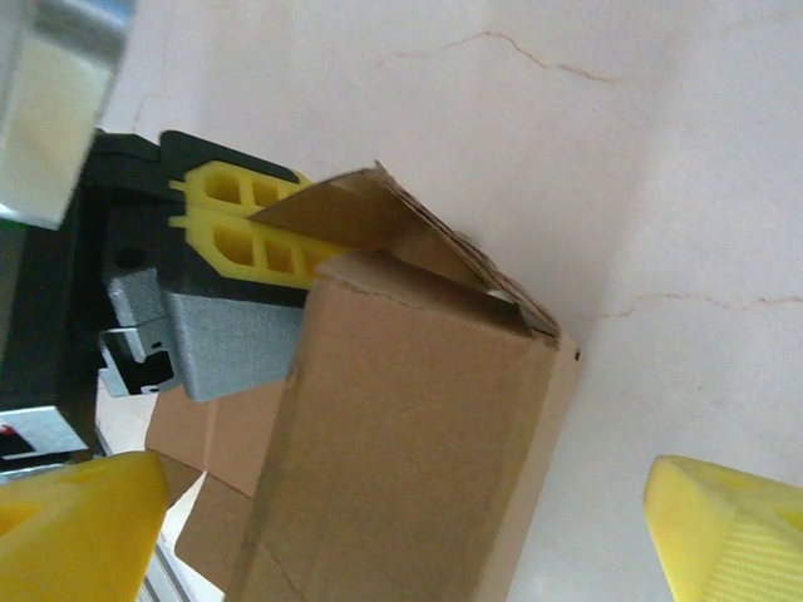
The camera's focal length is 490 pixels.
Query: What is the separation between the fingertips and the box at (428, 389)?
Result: 17 mm
